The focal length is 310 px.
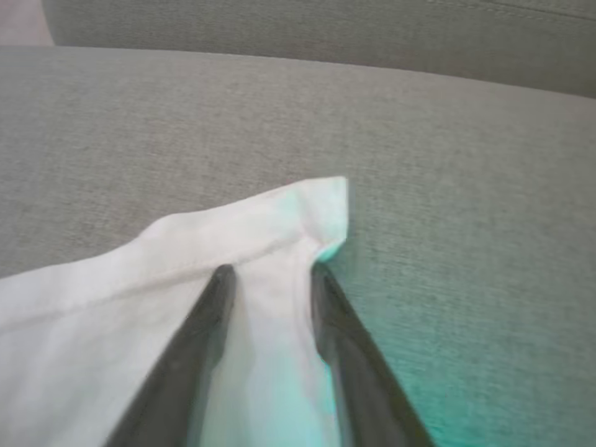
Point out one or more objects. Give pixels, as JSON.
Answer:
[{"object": "white sleeve", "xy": [149, 279]}]

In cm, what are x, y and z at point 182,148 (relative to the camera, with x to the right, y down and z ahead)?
(-4.6, -3.0, 12.0)

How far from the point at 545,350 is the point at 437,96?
0.344 feet

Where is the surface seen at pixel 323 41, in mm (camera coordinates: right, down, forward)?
(19, -141, 252)

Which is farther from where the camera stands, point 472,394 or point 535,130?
point 535,130

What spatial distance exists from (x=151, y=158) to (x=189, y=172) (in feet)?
0.06

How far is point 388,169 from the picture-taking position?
117 millimetres

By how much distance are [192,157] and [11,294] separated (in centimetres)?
8.0

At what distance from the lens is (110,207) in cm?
10.6

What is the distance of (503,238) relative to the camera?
0.10 metres

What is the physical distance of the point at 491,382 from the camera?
83mm

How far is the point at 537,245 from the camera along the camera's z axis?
0.10m

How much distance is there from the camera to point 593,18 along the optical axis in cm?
22.0

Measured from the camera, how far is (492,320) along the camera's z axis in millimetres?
91

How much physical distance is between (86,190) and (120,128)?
0.03 m

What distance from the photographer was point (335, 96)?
0.14 meters

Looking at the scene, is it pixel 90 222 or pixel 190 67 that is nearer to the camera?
pixel 90 222

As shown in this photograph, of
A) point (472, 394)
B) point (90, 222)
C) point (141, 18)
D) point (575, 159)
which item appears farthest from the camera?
point (141, 18)
